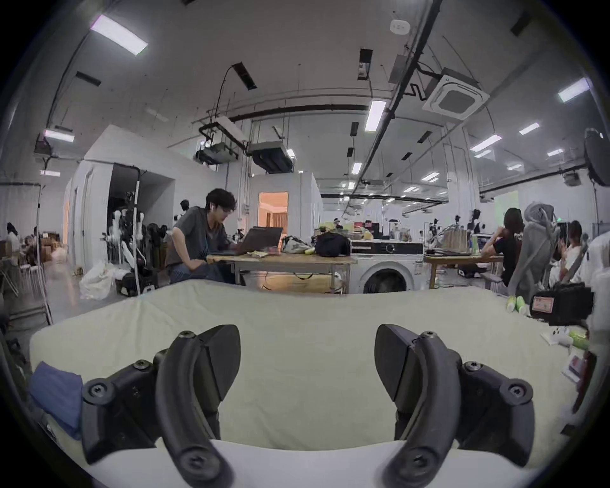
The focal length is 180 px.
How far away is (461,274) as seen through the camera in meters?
3.077

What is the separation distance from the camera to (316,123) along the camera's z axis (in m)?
5.702

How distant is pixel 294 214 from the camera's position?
622.6 cm

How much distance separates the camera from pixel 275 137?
6290mm

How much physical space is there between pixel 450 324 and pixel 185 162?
19.400 feet

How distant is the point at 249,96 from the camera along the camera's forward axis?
11.949ft

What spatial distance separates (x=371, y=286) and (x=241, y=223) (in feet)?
17.848

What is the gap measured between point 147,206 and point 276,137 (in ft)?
17.217

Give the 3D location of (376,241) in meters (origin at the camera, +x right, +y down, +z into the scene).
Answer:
(0.519, -0.023, 1.243)

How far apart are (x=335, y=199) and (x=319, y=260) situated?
7168 millimetres

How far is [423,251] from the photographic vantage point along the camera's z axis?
3.912ft

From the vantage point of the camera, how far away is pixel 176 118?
13.030 feet

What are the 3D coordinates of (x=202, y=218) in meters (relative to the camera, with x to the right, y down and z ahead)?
(-0.799, -0.206, 1.261)

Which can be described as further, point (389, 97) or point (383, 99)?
point (389, 97)

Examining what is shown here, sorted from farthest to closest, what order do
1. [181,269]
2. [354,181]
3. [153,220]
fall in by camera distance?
[354,181], [153,220], [181,269]

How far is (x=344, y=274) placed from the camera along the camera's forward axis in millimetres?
1299

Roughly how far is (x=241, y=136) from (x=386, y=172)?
652.0cm

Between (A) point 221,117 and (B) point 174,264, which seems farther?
(A) point 221,117

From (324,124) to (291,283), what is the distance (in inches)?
251.09

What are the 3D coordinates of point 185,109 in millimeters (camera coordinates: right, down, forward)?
(-3705, -4201, 3726)

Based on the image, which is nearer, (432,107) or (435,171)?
(432,107)

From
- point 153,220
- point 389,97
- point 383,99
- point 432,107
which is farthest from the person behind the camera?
point 153,220

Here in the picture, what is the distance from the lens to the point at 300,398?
10.46 inches
